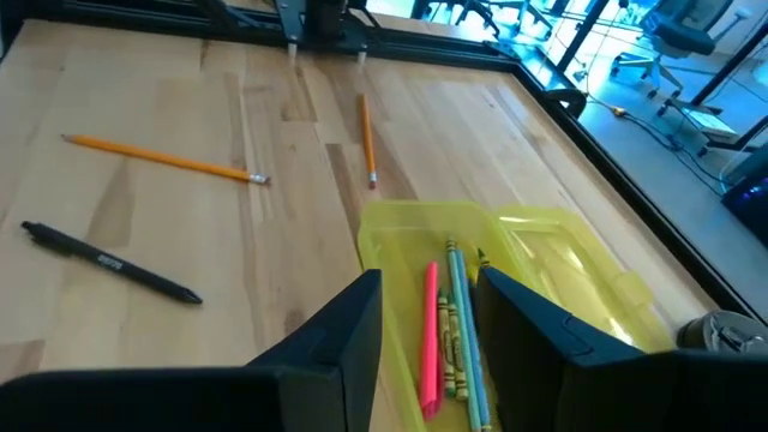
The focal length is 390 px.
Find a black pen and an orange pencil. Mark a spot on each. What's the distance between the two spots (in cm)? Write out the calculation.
Black pen: at (52, 239), depth ≈ 28.5 cm
Orange pencil: at (89, 142), depth ≈ 35.8 cm
Gap across the image ≈ 9.1 cm
Depth gap = 35.8 - 28.5 = 7.3 cm
Distance = √(gap across the image² + depth gap²) = √(9.1² + 7.3²) = 11.7 cm
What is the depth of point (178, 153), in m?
0.384
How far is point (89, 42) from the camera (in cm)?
46.2
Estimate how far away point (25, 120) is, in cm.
36.0
